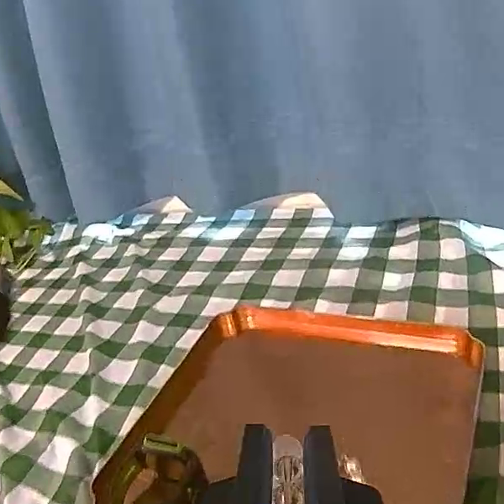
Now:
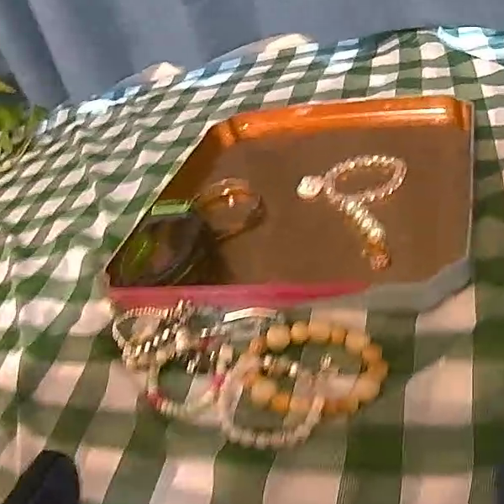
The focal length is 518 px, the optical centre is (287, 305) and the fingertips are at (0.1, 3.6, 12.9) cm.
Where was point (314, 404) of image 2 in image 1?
out of view
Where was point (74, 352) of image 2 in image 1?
out of view
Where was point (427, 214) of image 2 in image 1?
[419, 486]
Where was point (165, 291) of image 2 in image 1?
out of view
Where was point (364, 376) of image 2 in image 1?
out of view
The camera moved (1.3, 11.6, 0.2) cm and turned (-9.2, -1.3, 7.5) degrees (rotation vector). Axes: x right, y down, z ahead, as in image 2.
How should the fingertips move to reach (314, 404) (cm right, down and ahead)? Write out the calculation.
Same point in image 1: out of view, so can't triangulate
Estimated depth: about 23.7 cm
Right of the camera = (x - centre x) * depth / focal length = (314 - 287) * 23.7 / 518 = 1.2 cm
Down from the camera = (y - centre y) * depth / focal length = (404 - 305) * 23.7 / 518 = 4.5 cm
From the fingertips = (right, down, depth) - fingertips = (1.2, 4.5, 23.7) - (0.1, 3.6, 12.9) = (1.1, 0.9, 10.8) cm
Would closing now pinch that exact spot? no
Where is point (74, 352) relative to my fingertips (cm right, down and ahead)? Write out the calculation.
Same point in image 1: out of view, so can't triangulate
Estimated depth: about 32.6 cm
Right of the camera: about -14.3 cm
Down from the camera: about 3.1 cm
From the fingertips = (right, down, depth) - fingertips = (-14.3, 3.1, 32.6) - (0.1, 3.6, 12.9) = (-14.4, -0.5, 19.7) cm
Would closing now pinch that exact spot? no
